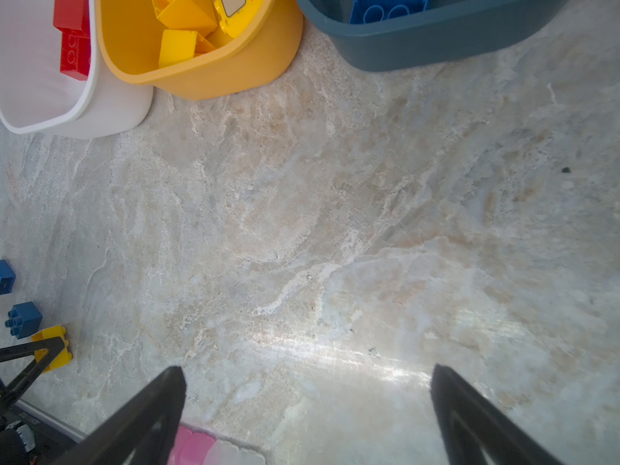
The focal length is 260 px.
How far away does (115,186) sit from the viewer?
0.982 feet

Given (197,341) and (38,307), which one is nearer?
(197,341)

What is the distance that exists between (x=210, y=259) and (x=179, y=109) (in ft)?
0.48

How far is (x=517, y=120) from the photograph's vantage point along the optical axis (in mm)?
166

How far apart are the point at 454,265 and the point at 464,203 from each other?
0.132 ft

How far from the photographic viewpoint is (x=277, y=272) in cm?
22.9

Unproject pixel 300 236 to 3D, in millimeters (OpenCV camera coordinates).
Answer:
(-8, 3, 221)

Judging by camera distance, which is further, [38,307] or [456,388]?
[38,307]

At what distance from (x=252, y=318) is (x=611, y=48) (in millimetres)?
297

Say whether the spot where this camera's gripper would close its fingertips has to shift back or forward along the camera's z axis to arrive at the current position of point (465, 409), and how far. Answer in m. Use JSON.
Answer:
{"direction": "back", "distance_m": 0.020}

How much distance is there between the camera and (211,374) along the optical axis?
0.26 meters

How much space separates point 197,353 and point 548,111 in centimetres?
33.6

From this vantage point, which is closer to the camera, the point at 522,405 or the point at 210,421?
the point at 522,405

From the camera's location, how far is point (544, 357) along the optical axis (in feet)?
0.54

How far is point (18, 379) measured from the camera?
11.45 inches

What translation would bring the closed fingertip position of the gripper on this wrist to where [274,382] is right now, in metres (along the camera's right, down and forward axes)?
(-0.030, 0.075, 0.139)

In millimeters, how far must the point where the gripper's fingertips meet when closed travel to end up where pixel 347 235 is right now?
126

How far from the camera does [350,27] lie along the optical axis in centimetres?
13.5

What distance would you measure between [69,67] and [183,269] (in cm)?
24.6

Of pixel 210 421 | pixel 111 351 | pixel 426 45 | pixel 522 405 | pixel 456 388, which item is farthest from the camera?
pixel 111 351

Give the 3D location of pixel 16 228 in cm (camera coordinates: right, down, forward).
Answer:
(-43.1, -0.6, 37.9)

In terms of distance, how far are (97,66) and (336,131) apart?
0.652 feet

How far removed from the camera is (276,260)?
22.9 cm

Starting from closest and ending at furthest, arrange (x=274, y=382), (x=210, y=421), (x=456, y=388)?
1. (x=456, y=388)
2. (x=274, y=382)
3. (x=210, y=421)

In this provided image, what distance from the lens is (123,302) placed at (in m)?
0.30

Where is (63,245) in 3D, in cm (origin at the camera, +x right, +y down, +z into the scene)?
(-32.2, 1.5, 33.8)

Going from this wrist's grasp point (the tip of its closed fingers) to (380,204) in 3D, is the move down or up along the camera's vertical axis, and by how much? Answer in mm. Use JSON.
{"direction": "up", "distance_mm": 70}
